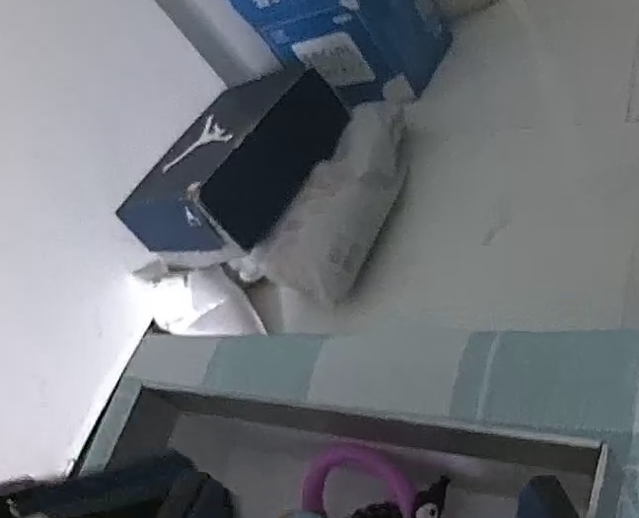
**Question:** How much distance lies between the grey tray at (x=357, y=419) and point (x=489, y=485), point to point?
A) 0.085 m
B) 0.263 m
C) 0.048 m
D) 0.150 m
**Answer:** C

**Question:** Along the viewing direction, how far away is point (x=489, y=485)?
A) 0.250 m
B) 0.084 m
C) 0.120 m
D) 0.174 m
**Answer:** D

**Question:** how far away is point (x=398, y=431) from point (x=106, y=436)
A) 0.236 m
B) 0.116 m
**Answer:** A

